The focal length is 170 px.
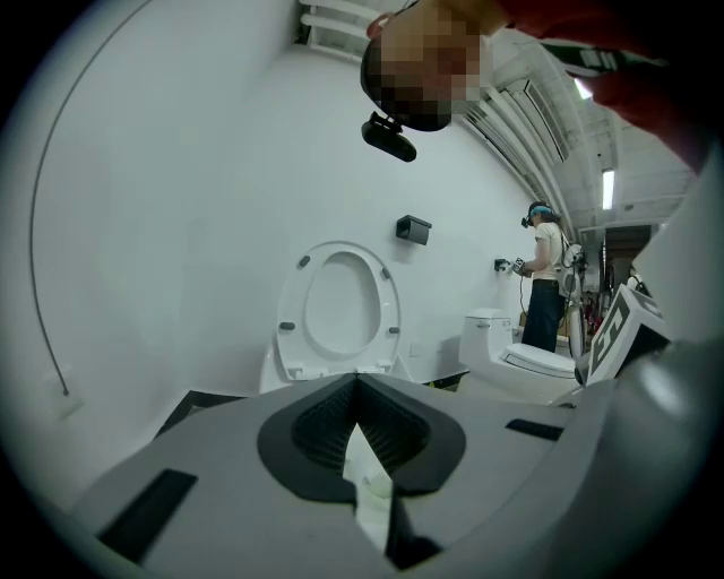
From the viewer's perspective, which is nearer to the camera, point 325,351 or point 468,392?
point 325,351

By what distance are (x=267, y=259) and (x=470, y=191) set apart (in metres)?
1.478

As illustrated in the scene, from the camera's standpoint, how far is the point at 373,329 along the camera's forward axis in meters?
0.501

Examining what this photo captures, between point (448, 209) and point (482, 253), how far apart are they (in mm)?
480

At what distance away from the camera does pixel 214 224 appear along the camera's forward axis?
1.835 ft

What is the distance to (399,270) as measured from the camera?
0.882 metres

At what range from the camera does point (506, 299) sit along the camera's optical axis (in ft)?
4.467

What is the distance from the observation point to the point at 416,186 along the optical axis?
90.4 centimetres

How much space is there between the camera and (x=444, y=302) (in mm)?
1018

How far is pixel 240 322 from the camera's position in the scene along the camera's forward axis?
62.4cm

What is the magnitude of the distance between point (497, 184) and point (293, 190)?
1.887m

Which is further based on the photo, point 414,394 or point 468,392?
point 468,392

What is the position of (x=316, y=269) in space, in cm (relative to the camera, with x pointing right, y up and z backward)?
(-11.9, 5.6, -46.1)

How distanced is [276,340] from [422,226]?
806 mm

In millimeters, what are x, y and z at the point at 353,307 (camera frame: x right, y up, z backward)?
(-18, -51, -507)

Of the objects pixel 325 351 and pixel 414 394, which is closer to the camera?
pixel 414 394

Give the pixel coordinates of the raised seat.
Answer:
(338, 305)

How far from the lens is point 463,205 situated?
1.062 m
